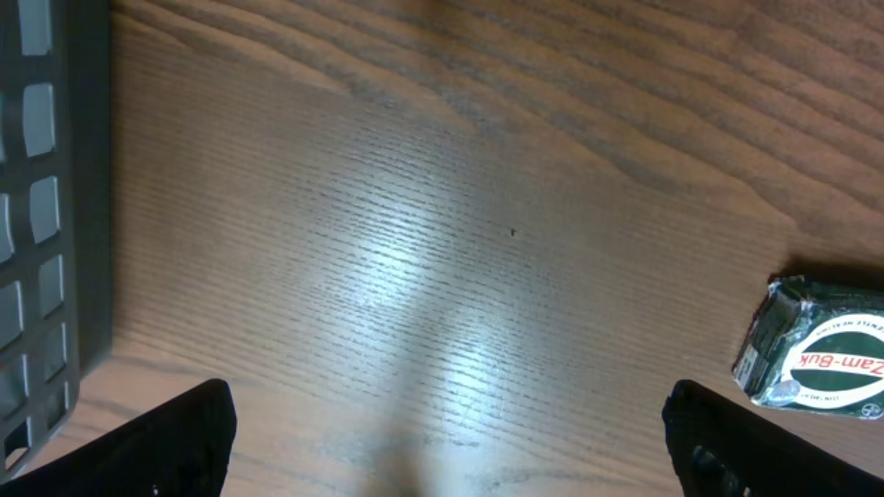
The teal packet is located 21.7 cm from the end effector's fingertips.
